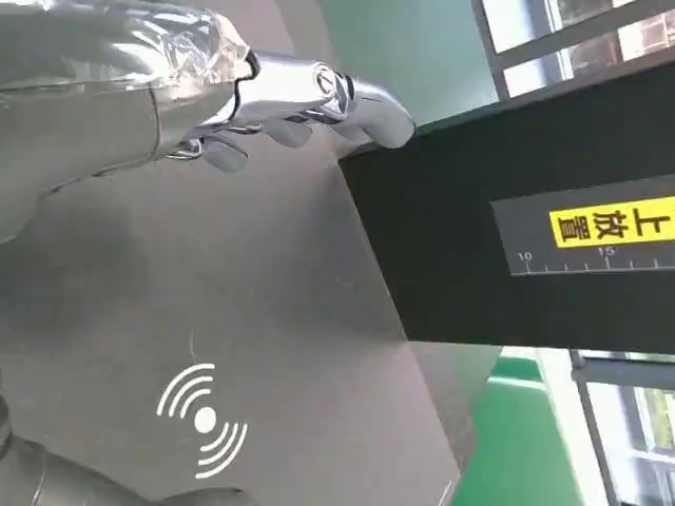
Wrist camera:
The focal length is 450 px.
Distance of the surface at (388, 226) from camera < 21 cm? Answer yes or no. no
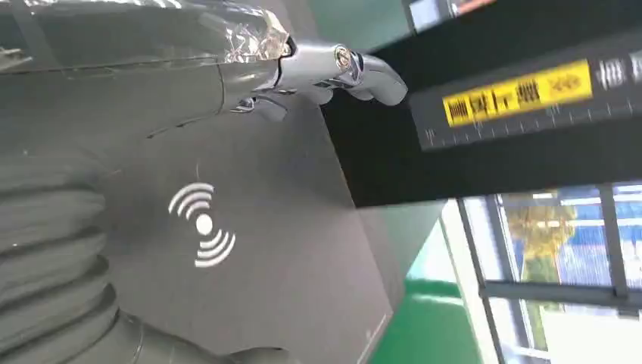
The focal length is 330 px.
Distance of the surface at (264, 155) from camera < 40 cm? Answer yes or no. yes
